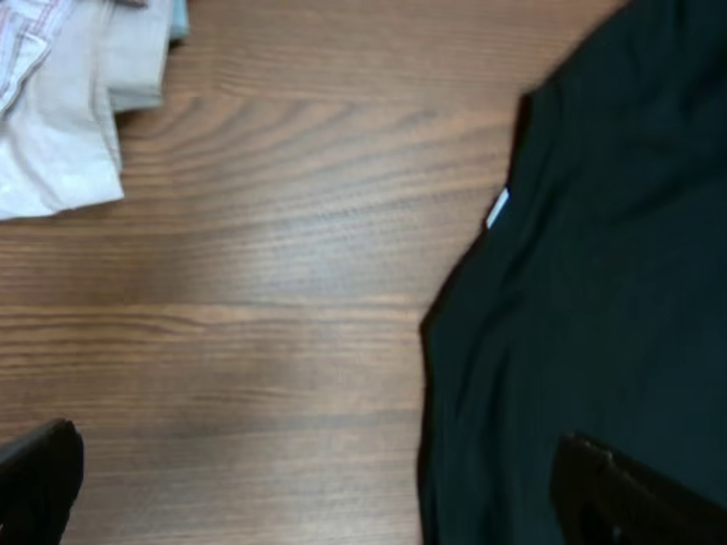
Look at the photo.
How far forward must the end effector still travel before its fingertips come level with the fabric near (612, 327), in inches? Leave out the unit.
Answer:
8.3
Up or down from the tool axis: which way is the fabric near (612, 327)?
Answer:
down
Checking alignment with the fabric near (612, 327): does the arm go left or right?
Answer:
right
